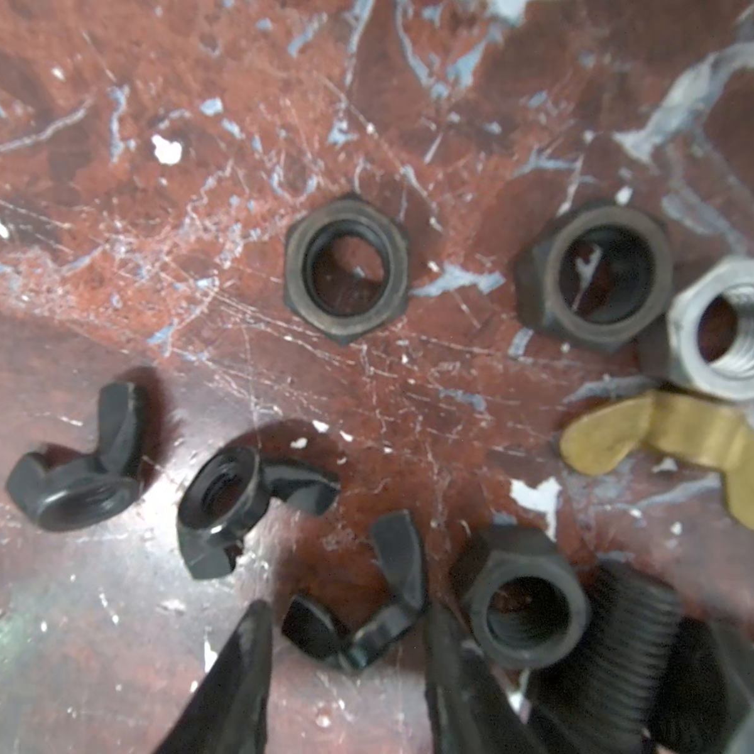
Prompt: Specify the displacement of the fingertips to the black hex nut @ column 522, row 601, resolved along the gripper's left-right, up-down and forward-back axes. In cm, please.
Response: right: 4.2cm, up: 0.1cm, forward: 0.4cm

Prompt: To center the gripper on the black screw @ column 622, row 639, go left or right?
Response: right

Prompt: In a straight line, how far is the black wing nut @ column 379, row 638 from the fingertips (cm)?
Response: 1.2cm

